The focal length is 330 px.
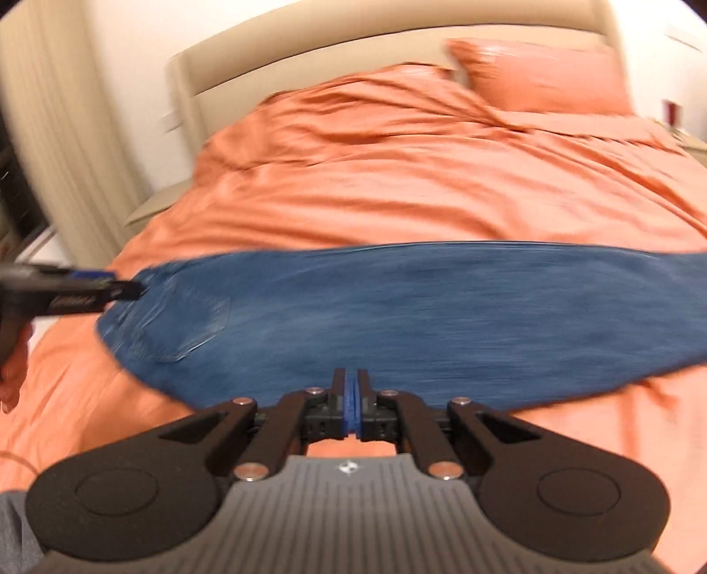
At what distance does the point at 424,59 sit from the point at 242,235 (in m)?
0.931

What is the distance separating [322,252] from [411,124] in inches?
21.44

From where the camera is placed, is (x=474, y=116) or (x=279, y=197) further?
(x=474, y=116)

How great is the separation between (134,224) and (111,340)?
121.5cm

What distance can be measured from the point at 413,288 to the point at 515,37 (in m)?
1.164

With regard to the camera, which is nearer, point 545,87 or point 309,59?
point 545,87

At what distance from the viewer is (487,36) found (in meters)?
0.839

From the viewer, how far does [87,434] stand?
27.2 centimetres

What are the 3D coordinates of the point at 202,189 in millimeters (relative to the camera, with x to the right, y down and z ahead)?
(-469, -337, 932)

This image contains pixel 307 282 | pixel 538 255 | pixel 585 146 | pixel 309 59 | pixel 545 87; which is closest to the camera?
pixel 538 255

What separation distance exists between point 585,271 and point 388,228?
27.3cm

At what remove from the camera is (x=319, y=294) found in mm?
386

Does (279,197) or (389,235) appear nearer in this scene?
(389,235)

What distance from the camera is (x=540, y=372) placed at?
226 mm

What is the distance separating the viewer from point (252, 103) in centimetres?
110.3

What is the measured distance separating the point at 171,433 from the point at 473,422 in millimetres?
76

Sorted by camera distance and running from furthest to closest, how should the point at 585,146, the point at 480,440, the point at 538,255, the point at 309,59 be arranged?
the point at 309,59, the point at 585,146, the point at 538,255, the point at 480,440

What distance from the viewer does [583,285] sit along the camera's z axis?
0.288m

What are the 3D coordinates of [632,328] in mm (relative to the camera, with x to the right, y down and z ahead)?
(265, 30, 226)

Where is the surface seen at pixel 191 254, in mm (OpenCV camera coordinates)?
(-287, -75, 544)

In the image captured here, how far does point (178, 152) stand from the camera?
1.410 m

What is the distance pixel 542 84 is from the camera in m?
0.722

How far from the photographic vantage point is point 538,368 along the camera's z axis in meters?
0.235
